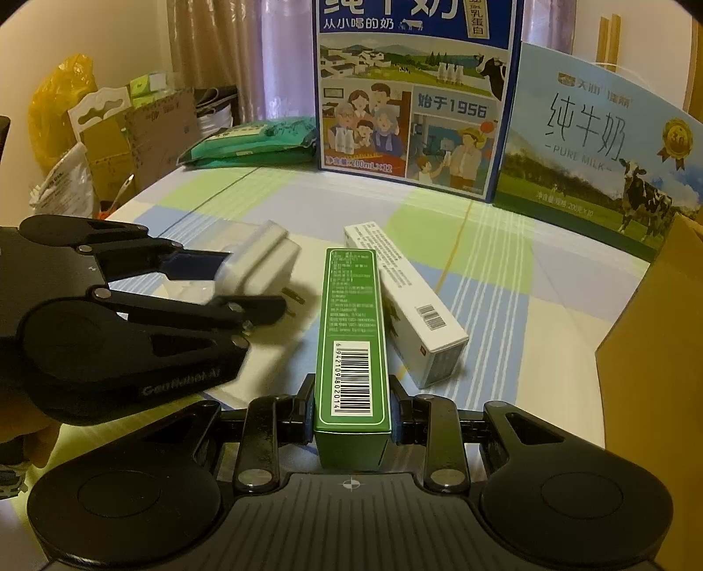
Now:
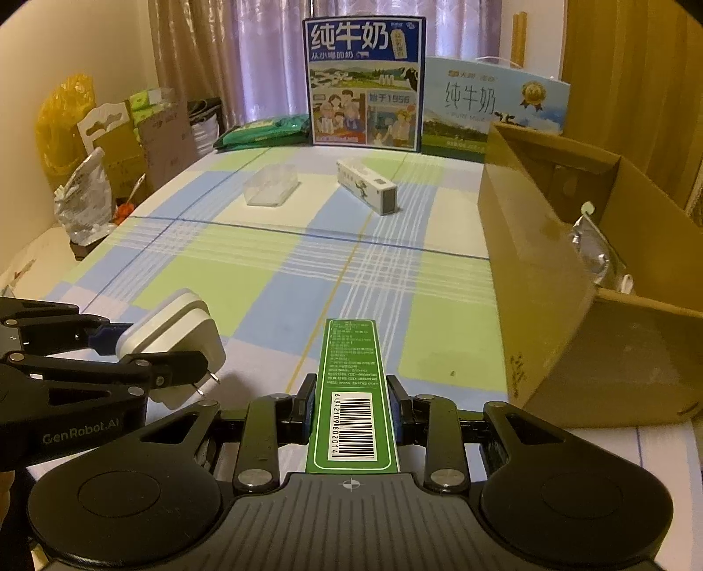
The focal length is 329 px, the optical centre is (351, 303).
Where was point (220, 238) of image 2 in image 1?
hidden
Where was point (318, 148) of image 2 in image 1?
[327, 176]
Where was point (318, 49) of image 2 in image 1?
[336, 13]
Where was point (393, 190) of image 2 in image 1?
[457, 347]
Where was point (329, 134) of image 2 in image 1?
[347, 154]
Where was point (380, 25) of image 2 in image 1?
out of view
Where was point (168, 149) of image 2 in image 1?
[164, 146]
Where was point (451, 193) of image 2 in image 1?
[552, 317]
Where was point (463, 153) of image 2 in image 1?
[560, 216]
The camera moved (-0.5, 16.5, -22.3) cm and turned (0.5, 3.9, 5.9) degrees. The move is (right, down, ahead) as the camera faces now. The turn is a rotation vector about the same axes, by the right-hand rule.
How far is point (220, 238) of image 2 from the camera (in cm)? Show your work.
In image 1: hidden, so can't triangulate
Depth by eye ≈ 39.4 cm
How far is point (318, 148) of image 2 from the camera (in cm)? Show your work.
In image 1: (327, 176)
Lens distortion: too large to triangulate
Depth by eye ≈ 62.0 cm
